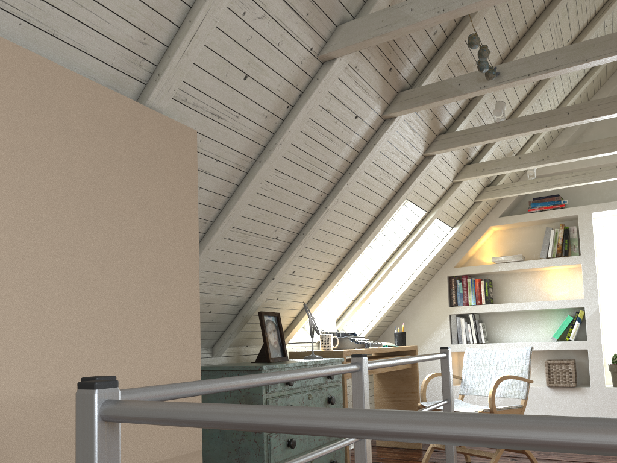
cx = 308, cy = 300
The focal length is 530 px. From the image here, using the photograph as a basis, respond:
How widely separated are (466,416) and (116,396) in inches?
14.7

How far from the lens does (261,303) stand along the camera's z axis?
9.29 feet

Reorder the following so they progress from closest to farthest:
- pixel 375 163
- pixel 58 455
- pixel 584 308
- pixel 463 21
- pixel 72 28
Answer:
pixel 58 455 < pixel 72 28 < pixel 463 21 < pixel 375 163 < pixel 584 308

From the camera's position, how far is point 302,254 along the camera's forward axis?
283 cm

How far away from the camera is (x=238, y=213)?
2.16 m

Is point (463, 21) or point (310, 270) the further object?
point (310, 270)

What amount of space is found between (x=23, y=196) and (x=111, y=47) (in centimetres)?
50

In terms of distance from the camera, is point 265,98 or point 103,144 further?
point 265,98

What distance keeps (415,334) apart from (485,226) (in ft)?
3.61

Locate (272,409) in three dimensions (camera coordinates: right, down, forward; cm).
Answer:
(-3, 9, 45)

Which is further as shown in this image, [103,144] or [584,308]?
[584,308]

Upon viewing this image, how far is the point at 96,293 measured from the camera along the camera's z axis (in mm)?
1320

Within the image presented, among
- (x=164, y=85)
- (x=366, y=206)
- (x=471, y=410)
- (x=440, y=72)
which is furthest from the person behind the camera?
(x=471, y=410)

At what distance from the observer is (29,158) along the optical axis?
1.19 metres

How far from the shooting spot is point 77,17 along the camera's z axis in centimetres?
129

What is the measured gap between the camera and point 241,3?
1.55 m

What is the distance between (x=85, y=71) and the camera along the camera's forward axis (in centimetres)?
139

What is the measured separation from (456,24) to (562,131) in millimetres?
2315

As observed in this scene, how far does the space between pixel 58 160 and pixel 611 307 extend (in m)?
4.22

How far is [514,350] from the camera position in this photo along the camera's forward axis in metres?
3.42

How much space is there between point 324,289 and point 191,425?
2.78m

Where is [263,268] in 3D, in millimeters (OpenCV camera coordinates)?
(-227, -161, 2677)

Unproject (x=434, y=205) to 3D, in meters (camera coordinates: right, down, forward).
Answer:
(0.85, -0.63, 3.55)
